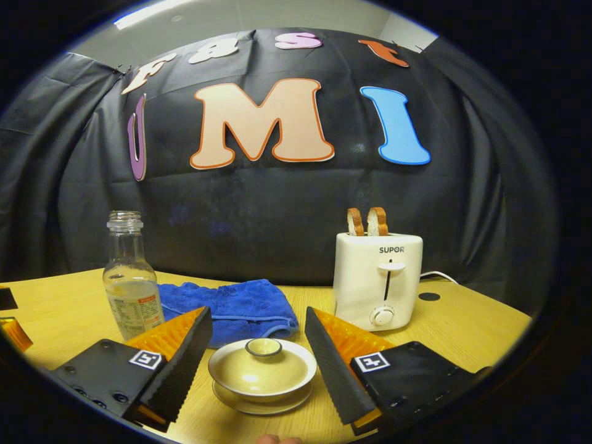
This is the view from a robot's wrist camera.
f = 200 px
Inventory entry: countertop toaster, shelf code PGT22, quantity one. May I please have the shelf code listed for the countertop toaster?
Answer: PGT22
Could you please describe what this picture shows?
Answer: A two-jawed gripper reaches towards a lidded cup on a wooden table, with a glass bottle, a blue cloth and a toaster nearby and large letters on a black curtain behind.
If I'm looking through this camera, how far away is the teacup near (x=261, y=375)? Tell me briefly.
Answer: Somewhere near 10.4 cm.
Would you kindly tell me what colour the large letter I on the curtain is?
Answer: Blue
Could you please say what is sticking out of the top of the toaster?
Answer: Two slices of bread are sticking out of the top of the toaster.
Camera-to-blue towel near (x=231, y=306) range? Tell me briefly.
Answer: The depth is 28.0 cm.
